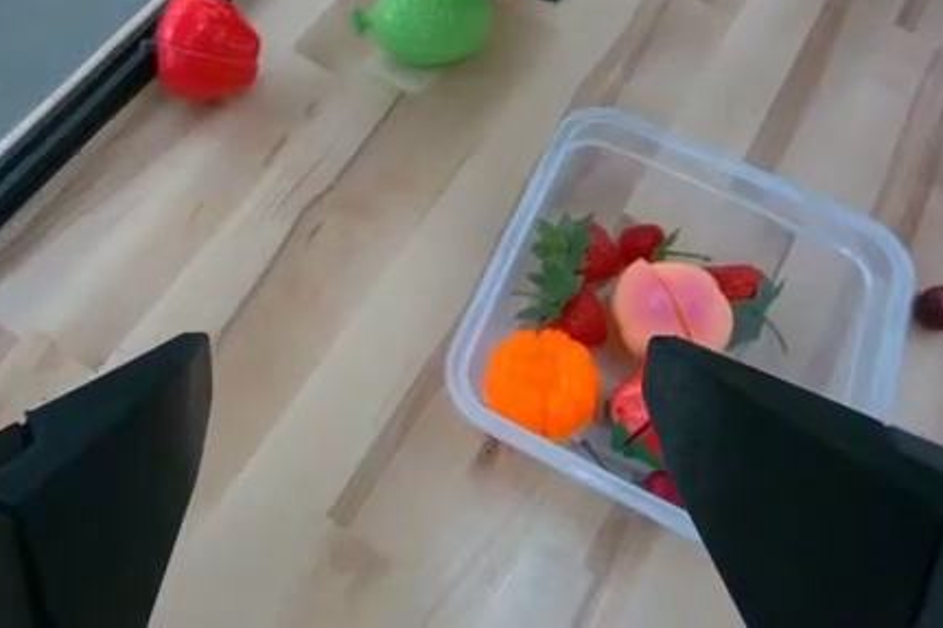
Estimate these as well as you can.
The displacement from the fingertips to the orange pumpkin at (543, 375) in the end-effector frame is 6.9 centimetres right, 11.0 centimetres down and 18.3 centimetres forward.
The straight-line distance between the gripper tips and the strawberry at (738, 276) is 29.9 centimetres.
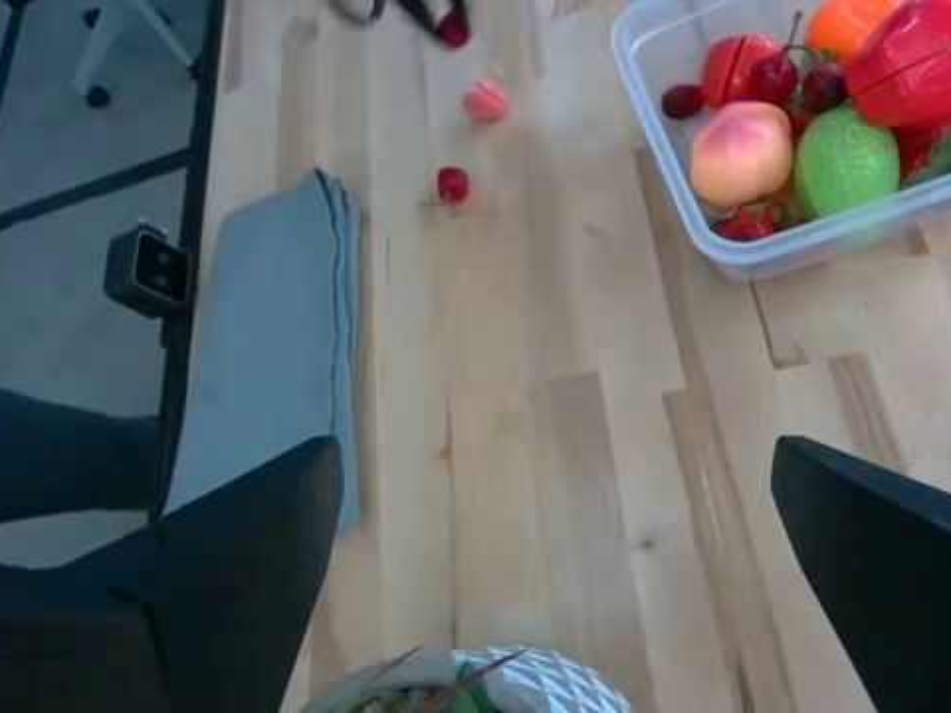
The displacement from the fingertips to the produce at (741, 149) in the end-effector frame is 10.1 centimetres right, 3.9 centimetres up and 24.3 centimetres forward.
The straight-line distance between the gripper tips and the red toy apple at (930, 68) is 27.0 centimetres.
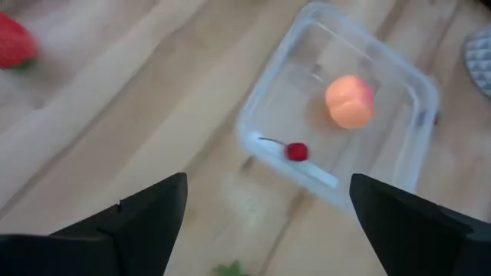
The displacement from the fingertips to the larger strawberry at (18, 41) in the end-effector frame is 19.8 centimetres left, 6.2 centimetres up and 11.9 centimetres forward.
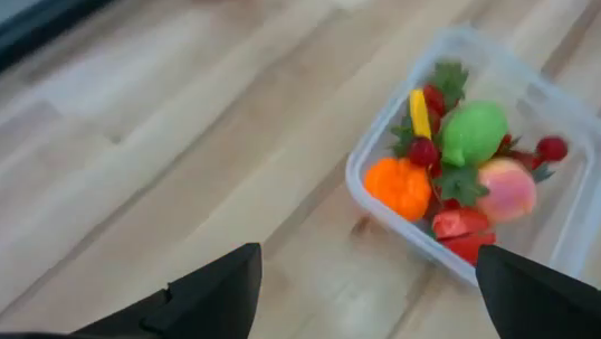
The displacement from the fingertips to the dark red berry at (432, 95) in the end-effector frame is 6.4 centimetres right, 3.2 centimetres up and 20.0 centimetres forward.
